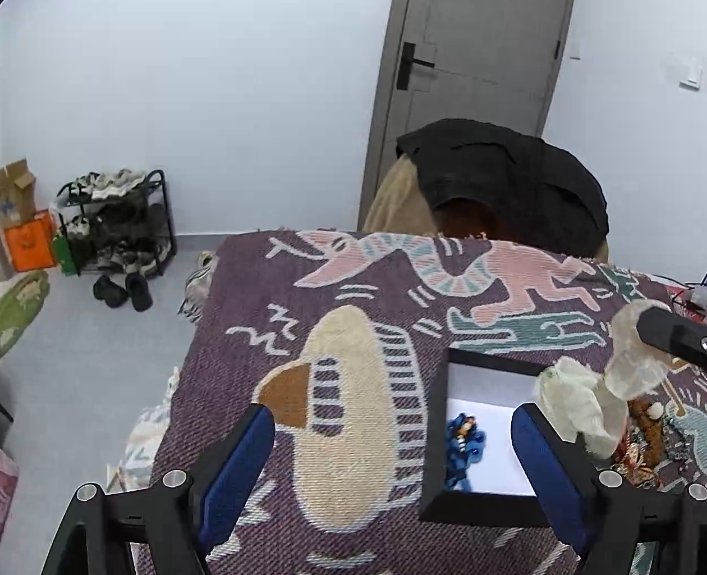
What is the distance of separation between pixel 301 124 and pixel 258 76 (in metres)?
0.319

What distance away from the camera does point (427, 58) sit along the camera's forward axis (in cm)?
129.5

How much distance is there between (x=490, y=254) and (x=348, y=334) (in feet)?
0.813

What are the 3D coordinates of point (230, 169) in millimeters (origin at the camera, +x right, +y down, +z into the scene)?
(-608, -577, 1554)

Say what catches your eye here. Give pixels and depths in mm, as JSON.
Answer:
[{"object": "patterned purple blanket", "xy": [332, 540], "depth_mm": 176}, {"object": "shoe rack", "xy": [113, 226], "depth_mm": 1397}, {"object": "grey door", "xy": [478, 63], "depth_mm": 1302}]

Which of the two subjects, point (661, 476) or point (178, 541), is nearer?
point (178, 541)

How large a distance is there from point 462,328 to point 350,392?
149 millimetres

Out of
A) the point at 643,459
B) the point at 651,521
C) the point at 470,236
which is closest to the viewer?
the point at 651,521

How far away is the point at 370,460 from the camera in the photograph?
0.744 feet

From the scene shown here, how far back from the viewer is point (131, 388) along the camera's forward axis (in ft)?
3.486

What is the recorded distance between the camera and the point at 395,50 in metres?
1.268

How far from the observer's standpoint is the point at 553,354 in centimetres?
33.1

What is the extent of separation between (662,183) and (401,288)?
3.652 feet

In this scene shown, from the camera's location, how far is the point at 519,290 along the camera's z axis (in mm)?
424

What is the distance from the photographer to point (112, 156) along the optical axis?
1389 millimetres

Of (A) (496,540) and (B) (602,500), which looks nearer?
(B) (602,500)

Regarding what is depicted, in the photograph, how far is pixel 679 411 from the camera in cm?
25.6

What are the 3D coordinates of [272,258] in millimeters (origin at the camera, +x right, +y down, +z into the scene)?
(-99, -36, 415)
